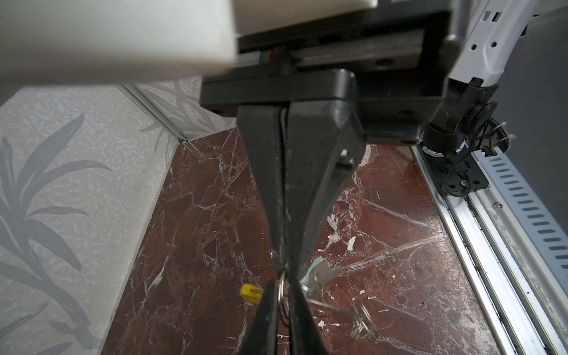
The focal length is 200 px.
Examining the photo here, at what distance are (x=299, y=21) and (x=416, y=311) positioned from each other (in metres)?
0.373

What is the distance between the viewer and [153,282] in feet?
1.554

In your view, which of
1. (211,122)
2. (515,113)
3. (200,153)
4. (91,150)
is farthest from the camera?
(211,122)

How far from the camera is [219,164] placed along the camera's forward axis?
1.991 feet

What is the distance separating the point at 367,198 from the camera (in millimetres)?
397

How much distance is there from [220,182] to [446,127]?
1.677 ft

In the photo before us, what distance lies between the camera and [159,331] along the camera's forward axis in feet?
1.341

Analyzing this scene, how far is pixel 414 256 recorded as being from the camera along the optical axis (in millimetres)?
323

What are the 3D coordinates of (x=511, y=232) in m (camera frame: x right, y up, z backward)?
(0.339, -0.078, -0.296)

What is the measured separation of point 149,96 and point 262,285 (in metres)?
0.668

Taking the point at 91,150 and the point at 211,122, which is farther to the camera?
the point at 211,122

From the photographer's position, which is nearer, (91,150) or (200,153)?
(91,150)

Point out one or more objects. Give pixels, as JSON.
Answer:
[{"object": "tiny pale-green oblong key", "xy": [317, 269]}, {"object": "yellow segment", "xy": [250, 292]}, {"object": "small coiled grey metal ring", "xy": [364, 316]}]

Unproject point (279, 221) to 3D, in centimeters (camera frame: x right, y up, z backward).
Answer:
(-0.2, -1.9, -8.9)

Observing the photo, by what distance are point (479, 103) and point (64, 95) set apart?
2.774ft

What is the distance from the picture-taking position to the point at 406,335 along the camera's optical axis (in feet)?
0.923

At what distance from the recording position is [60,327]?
410 millimetres

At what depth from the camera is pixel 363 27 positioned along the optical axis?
62mm
